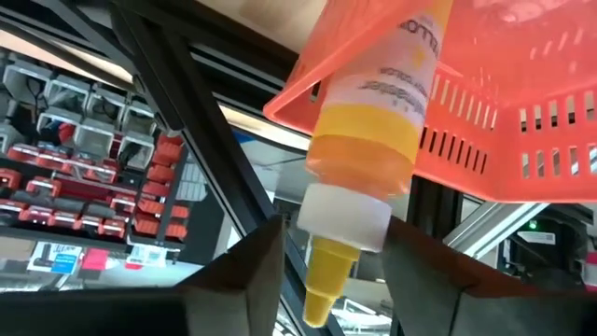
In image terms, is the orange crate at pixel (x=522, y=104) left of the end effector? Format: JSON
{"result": false}

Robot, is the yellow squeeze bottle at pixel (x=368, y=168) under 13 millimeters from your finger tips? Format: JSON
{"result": false}

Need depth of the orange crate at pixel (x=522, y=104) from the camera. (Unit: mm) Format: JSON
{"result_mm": 163}

